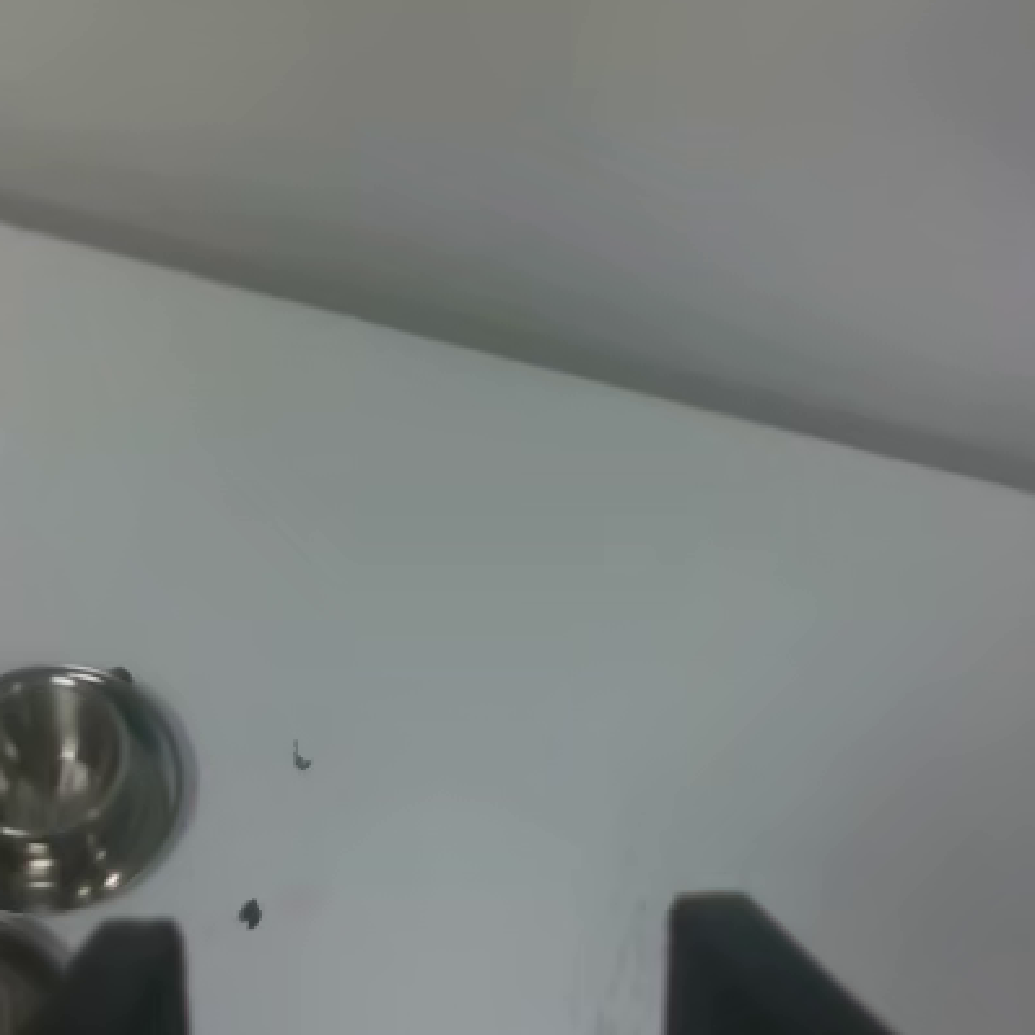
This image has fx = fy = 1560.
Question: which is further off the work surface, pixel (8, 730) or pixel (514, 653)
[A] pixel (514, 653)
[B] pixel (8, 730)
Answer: B

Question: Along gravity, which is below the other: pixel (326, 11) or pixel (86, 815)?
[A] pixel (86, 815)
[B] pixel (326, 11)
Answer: A

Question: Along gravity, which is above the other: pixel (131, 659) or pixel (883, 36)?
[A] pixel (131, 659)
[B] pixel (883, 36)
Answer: B

